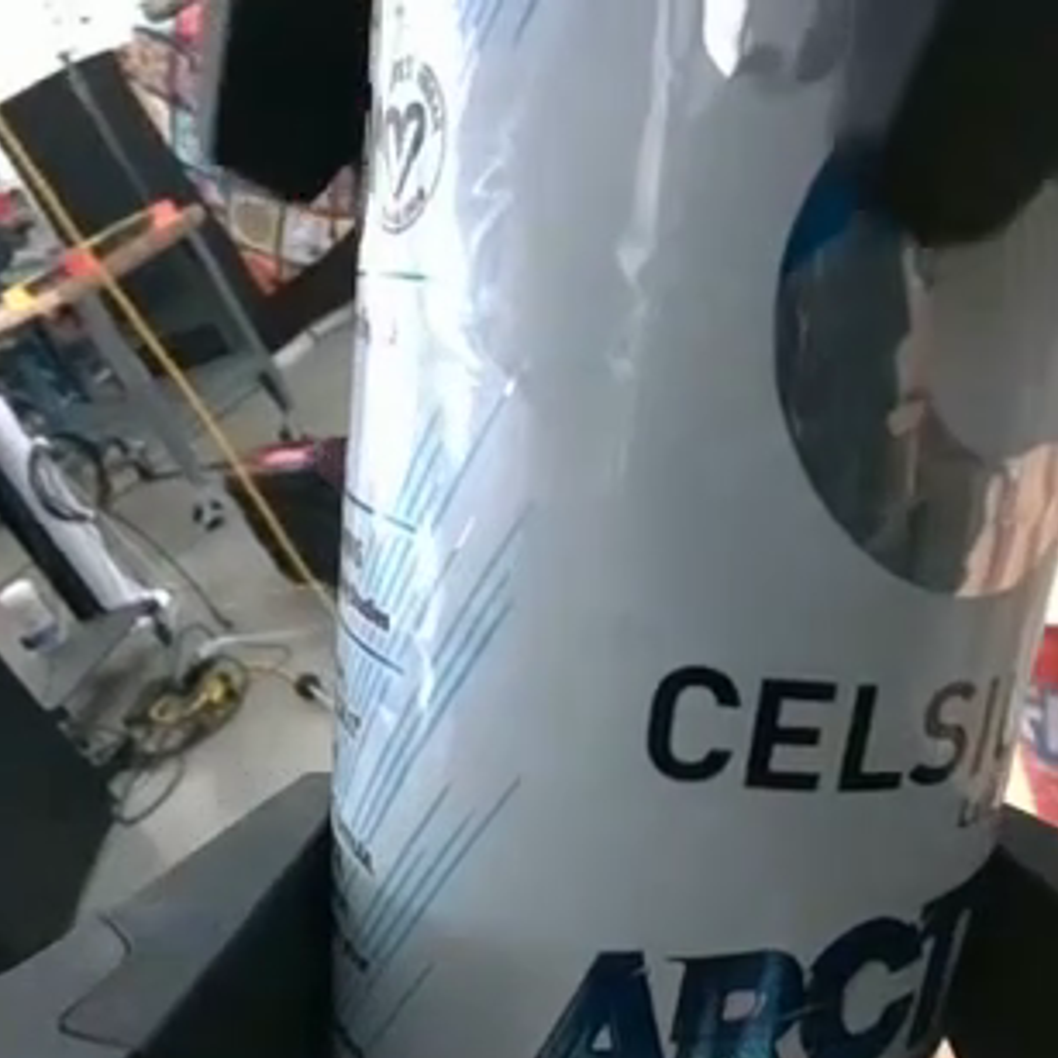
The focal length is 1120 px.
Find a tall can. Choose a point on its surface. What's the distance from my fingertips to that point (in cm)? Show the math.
Where the fingertips would meet: at (633, 825), depth ≈ 11.0 cm
Tall can: at (721, 408), depth ≈ 6.3 cm
Forward = object depth - fingertip depth = 6.3 - 11.0 = -4.7 cm
Right of the fingertips ≈ 0.1 cm
Down from the fingertips ≈ -3.2 cm
Distance = √(forward² + right² + down²) = √((-4.7)² + 0.1² + (-3.2)²) = 5.7 cm
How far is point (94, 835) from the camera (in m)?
2.57
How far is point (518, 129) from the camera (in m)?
0.06
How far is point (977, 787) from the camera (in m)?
0.08
